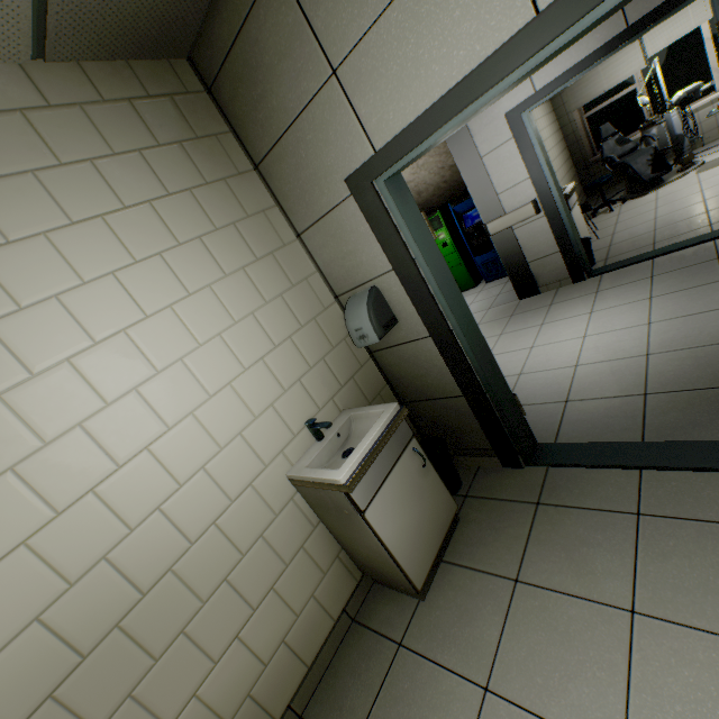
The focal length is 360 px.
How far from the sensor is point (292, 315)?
7.66ft

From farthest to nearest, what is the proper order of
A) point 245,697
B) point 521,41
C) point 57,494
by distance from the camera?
point 245,697 → point 57,494 → point 521,41

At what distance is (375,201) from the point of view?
1.98 metres

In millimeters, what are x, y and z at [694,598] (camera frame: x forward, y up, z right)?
(1451, -964, 1354)

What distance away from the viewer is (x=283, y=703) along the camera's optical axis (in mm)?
1854

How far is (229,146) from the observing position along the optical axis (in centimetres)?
225

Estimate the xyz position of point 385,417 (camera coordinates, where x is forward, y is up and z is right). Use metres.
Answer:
(2.02, -0.33, 0.15)

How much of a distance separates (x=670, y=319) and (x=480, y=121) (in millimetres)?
2998

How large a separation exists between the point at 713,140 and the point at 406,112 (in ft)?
28.1

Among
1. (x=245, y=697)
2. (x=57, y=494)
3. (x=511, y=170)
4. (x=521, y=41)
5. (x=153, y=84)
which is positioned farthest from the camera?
(x=511, y=170)

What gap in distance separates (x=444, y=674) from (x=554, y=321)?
3517mm

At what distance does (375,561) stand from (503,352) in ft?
9.25

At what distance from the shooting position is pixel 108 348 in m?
1.63

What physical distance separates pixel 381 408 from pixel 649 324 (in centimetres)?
262

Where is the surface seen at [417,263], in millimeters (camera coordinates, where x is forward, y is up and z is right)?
(2076, 555, 334)

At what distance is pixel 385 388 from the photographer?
9.16ft

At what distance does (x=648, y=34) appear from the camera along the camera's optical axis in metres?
6.35

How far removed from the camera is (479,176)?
4539 millimetres

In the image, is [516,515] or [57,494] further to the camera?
[516,515]

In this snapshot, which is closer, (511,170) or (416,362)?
(416,362)

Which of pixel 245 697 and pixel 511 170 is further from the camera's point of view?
pixel 511 170

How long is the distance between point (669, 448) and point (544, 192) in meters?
3.37

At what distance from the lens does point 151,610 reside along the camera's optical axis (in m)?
1.56
